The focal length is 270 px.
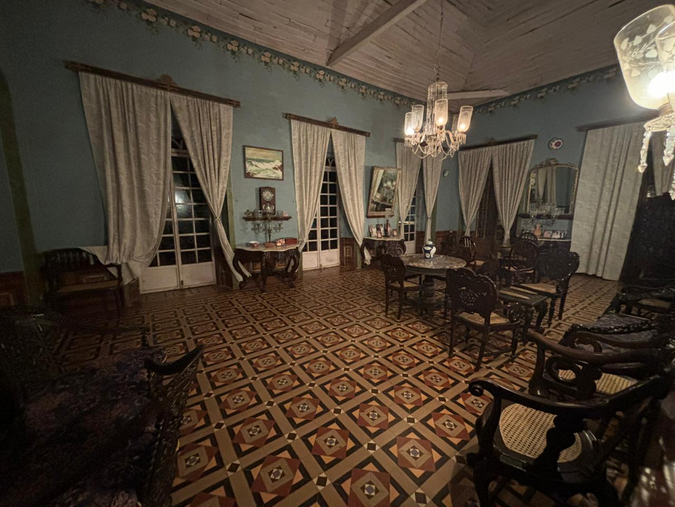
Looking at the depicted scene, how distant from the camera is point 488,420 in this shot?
1.15 meters

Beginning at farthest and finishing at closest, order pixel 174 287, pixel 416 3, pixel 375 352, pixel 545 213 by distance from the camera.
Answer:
pixel 545 213 > pixel 174 287 > pixel 416 3 > pixel 375 352

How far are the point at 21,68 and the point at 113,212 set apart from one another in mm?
1836

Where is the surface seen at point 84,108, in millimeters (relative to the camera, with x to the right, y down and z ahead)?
(-3313, -1896, 3561)

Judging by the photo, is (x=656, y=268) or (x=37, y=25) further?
(x=656, y=268)

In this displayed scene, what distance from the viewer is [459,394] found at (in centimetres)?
221

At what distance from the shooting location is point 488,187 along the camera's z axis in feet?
24.8

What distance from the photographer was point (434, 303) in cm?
383

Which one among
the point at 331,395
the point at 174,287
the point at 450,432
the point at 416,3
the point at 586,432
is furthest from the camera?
the point at 174,287

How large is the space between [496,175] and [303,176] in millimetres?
5147

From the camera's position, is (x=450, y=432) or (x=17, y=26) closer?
(x=450, y=432)

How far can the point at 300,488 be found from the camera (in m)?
1.48

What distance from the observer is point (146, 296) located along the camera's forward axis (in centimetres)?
441

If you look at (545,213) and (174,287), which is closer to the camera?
(174,287)

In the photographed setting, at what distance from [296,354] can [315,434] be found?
1009mm

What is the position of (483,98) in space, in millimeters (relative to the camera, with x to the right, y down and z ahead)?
(3713, -3942, 6922)

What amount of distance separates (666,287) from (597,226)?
10.8ft

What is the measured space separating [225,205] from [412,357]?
3.87 m

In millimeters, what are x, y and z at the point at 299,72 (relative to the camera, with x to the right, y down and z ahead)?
(-708, -3403, 5105)

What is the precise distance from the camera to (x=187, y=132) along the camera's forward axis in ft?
13.8

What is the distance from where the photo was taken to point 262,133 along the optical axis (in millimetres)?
4898

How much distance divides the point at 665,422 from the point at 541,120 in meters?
6.71

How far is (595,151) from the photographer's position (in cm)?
553
